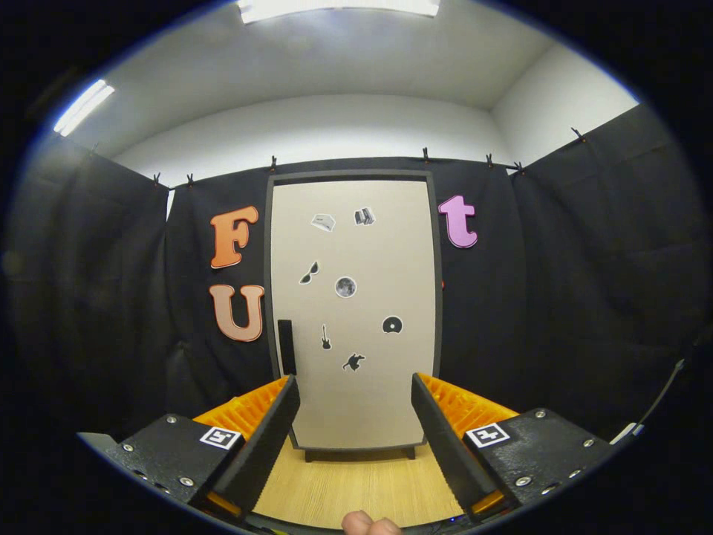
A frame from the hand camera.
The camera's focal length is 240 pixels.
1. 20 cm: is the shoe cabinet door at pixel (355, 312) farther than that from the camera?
yes
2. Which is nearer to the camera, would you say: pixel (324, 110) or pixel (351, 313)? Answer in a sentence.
Looking at pixel (324, 110) and pixel (351, 313), what sits nearer the lens is pixel (351, 313).
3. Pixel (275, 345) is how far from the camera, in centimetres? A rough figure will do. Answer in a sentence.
Pixel (275, 345) sits 47 cm from the camera.
